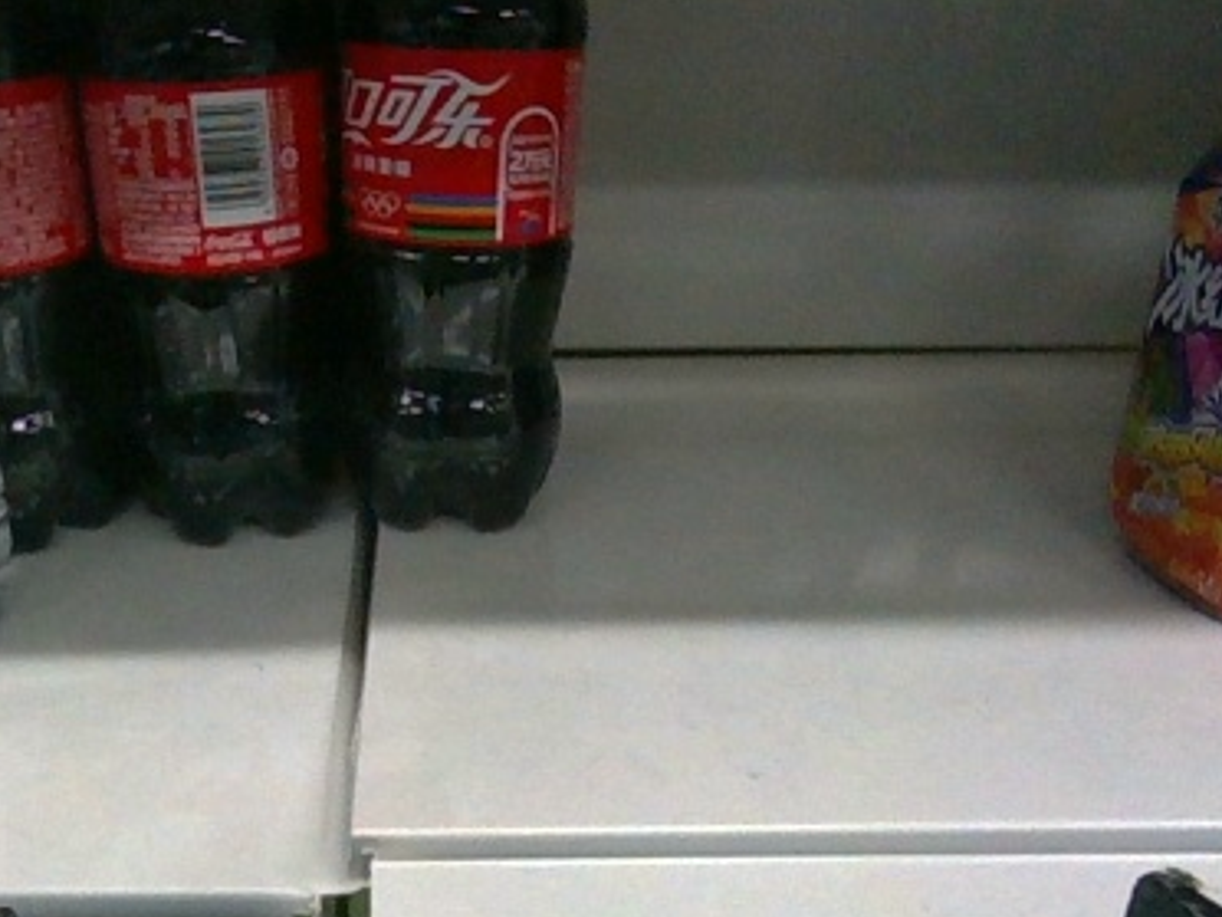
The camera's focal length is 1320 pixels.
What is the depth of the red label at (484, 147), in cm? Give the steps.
Real size ≈ 7.4 cm
Edge pixels: (342, 145), (576, 149)
Apparent size = sqrt((576 - 342)^2 + (149 - 145)^2) = 234 px
Distance = focal length * real size / apparent size = 1320 * 7.4 / 234 = 41.7 cm
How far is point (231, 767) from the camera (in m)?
0.369
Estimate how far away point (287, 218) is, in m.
0.422
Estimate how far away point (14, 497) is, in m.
0.461
